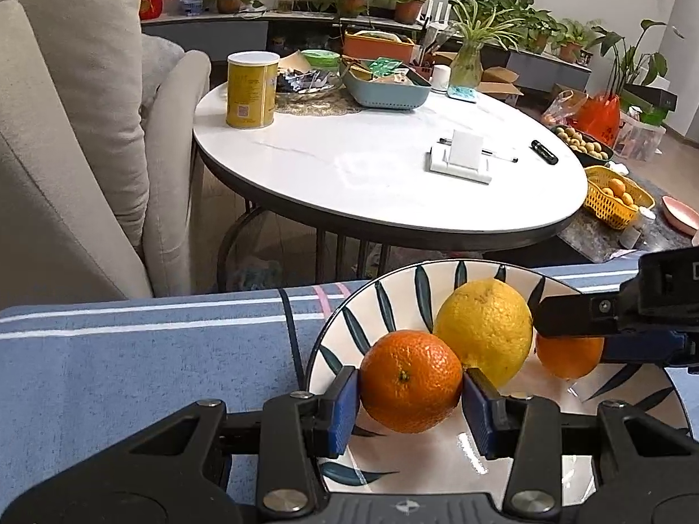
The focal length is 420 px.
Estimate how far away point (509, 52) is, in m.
2.225
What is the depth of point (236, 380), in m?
0.177
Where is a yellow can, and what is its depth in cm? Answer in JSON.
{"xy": [252, 70], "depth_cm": 57.2}
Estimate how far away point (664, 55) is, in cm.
307.1
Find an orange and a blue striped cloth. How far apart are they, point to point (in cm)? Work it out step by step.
Orange: pixel (409, 373), depth ≈ 13.4 cm
Blue striped cloth: pixel (51, 383), depth ≈ 14.3 cm
Difference across the image ≈ 17.0 cm
Depth difference = 14.3 - 13.4 = 0.9 cm
Total distance = sqrt(difference across the image^2 + depth difference^2) = sqrt(17.0^2 + 0.9^2) = 17.0 cm
